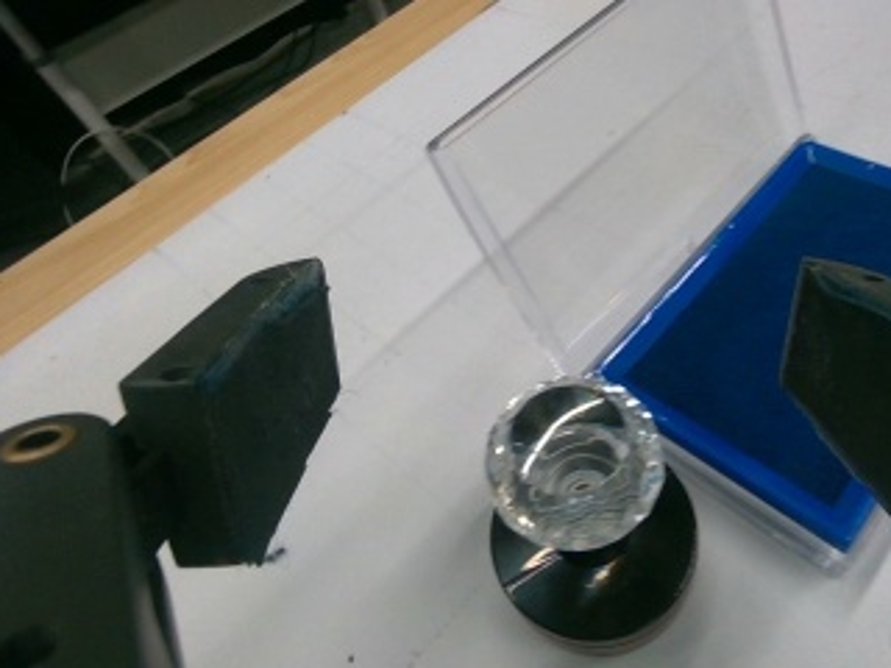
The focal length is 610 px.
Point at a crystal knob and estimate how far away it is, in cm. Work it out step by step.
Pixel: (574, 460)
Edges: (488, 464), (664, 464)
Size in pixels = 664 - 488 = 176 px
Physical size ≈ 3.3 cm
Depth = focal length × physical size / size in pixels = 610 × 3.3 / 176 = 11.4 cm
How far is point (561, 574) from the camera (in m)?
0.144
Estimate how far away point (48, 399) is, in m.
0.242
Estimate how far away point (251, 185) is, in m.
0.306
